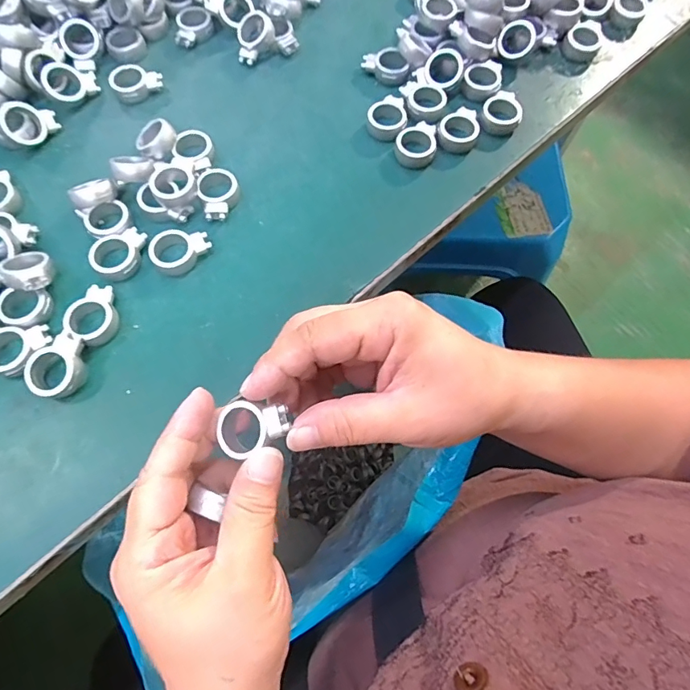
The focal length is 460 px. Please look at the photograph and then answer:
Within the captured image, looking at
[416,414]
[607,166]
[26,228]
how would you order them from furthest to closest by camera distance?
[607,166], [26,228], [416,414]

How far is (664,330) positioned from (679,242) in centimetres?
24.7

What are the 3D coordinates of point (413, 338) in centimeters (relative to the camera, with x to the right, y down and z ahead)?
(2.8, -0.3, 18.9)

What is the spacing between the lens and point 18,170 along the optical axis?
0.953 feet

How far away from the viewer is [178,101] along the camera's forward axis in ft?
1.035

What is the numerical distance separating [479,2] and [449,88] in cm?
5.6

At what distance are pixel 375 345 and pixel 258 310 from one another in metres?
0.093

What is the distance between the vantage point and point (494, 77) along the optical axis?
0.311 metres

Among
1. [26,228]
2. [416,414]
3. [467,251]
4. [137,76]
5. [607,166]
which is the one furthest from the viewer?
[607,166]

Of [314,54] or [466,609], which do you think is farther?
[314,54]

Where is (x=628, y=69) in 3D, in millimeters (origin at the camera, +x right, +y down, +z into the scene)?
(207, -201, 332)

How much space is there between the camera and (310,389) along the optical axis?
22.8 cm

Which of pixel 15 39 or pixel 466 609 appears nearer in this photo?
pixel 466 609

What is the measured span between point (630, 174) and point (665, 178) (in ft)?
0.306

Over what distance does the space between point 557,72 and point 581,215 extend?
36.31 inches

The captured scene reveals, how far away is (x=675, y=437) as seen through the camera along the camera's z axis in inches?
9.43

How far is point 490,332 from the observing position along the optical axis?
348 millimetres

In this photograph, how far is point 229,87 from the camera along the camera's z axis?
319 millimetres

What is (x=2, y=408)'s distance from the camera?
23.6 centimetres

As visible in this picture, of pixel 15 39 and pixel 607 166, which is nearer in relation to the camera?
pixel 15 39

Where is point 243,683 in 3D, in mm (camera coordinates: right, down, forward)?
(-39, 128, 173)

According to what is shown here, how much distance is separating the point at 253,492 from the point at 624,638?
14.7cm

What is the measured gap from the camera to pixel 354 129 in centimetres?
30.7
